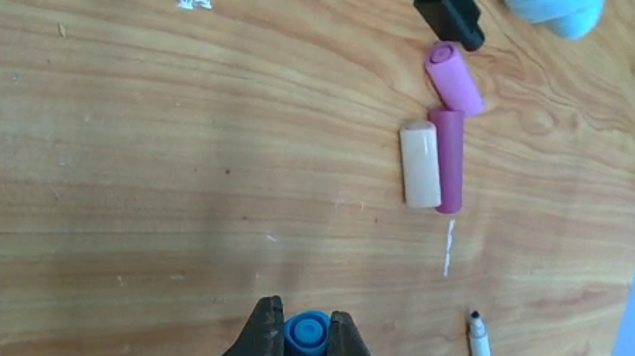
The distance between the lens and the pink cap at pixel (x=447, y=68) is 8 inches.
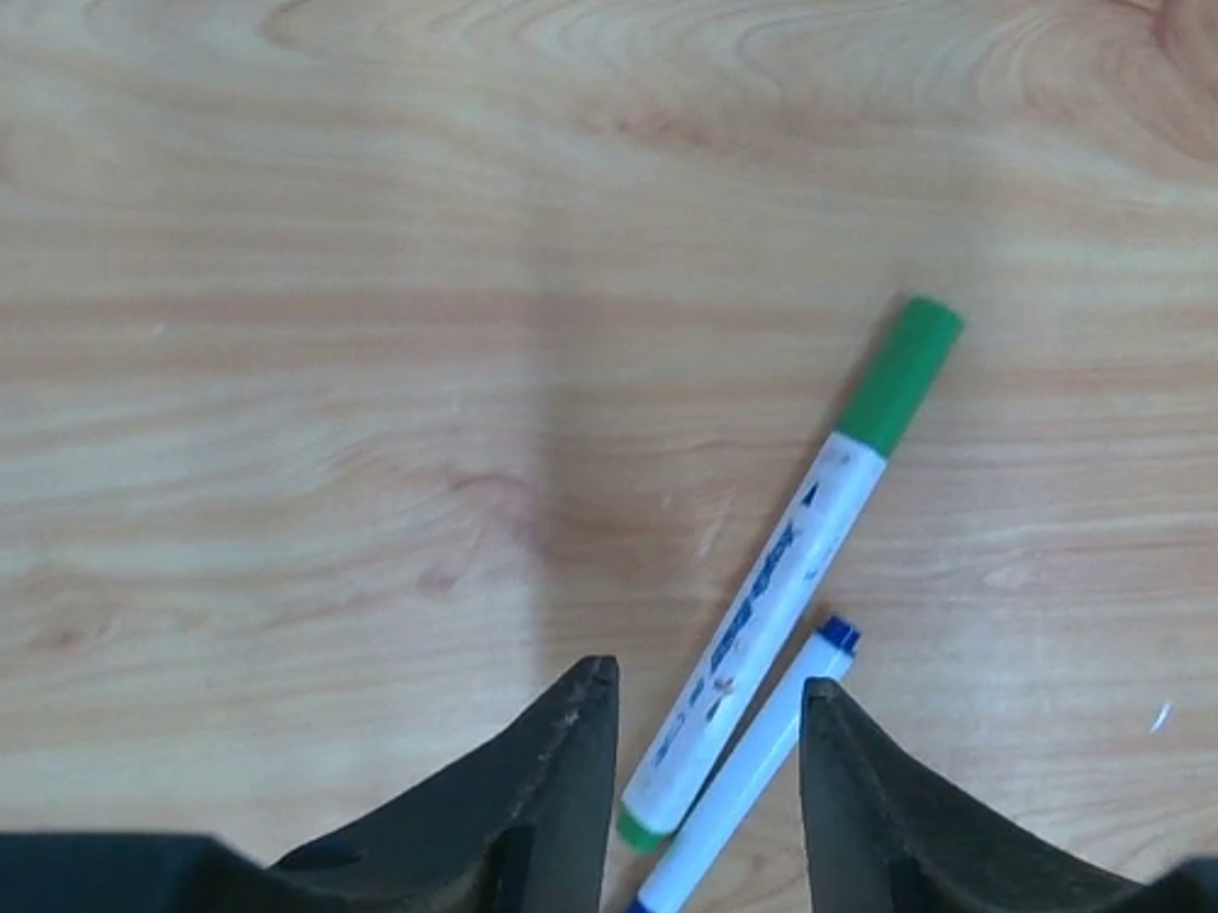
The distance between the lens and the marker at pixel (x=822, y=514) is 7 inches.
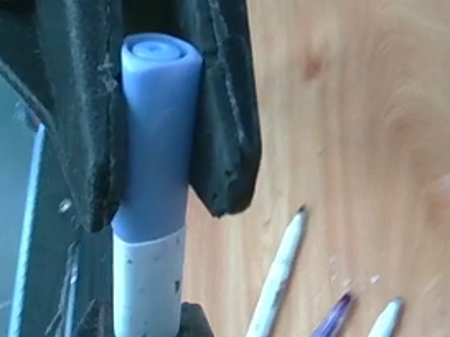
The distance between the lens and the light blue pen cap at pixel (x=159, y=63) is 3 inches.
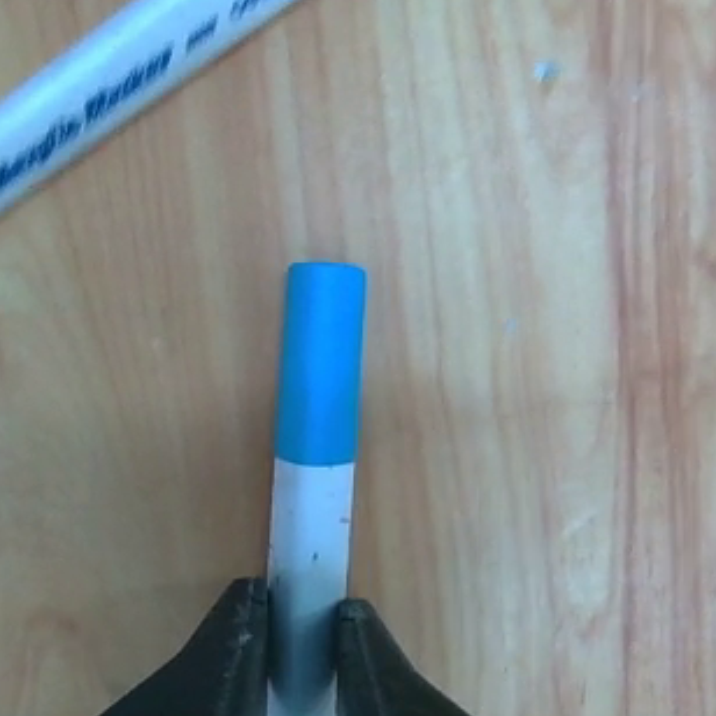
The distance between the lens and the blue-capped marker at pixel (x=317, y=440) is 5 inches.
